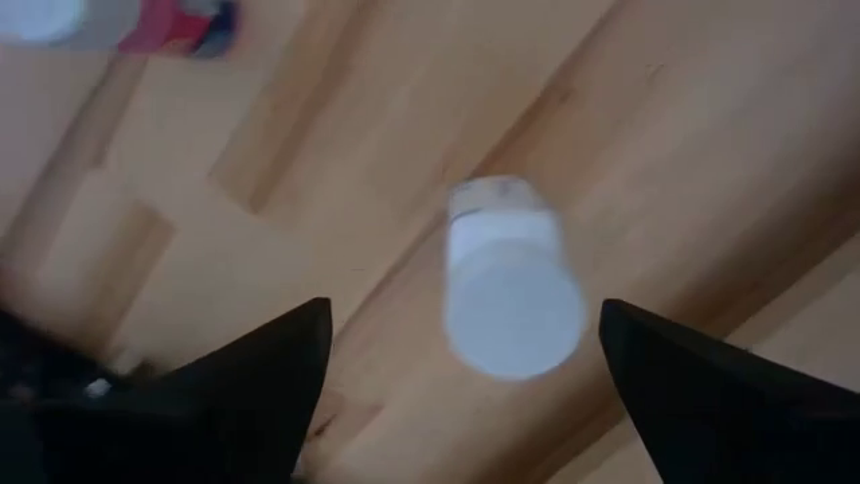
Distance of the white cap @ [43, 26] from the gripper fingertips? Use a full sentence. The Euclidean distance from the gripper fingertips to the white cap @ [43, 26] is 126 millimetres.
is the white bottle @ [515, 301] on the gripper's right side
Reply YES or NO. YES
With 24 millimetres more along my pointing direction, would I still be short of the white bottle @ [515, 301]? Reply YES or NO. NO
